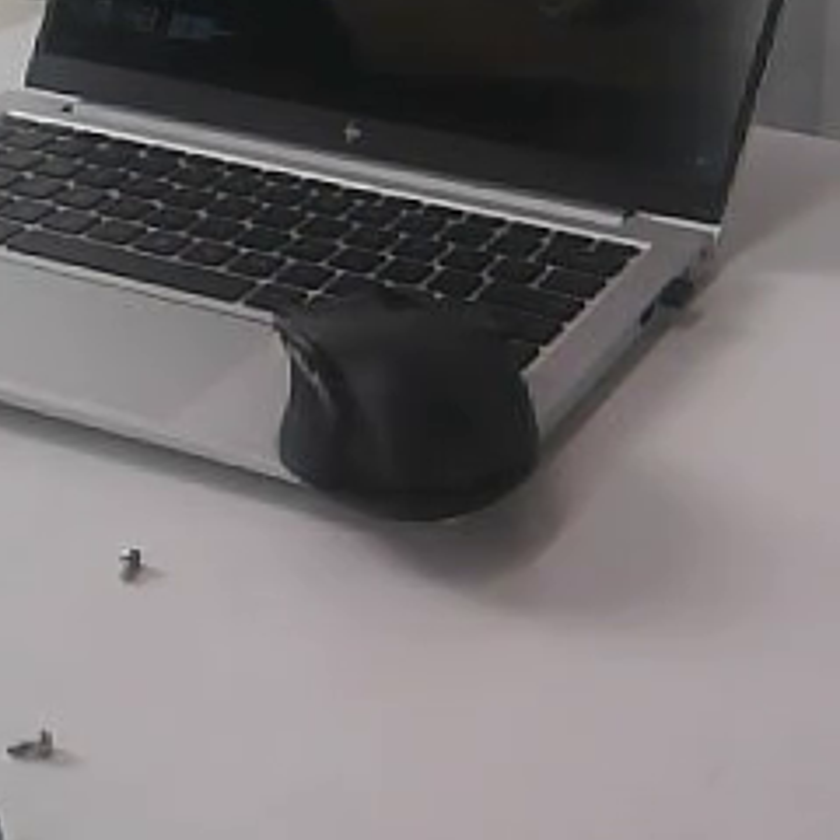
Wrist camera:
For a two-finger grasp, how wide is the black mouse at (411, 421), in cm? A rough figure will do. Tell me briefly. That'd be about 6 cm.
If I'm looking through this camera, how far away is the laptop at (435, 57), in cm? A rough figure will do. Tell me briefly. Estimated at 64 cm.
What is the true 3D distance from the black mouse at (411, 421) to the laptop at (435, 57), in cm? A rough figure will do. Tell me briefly. approx 25 cm
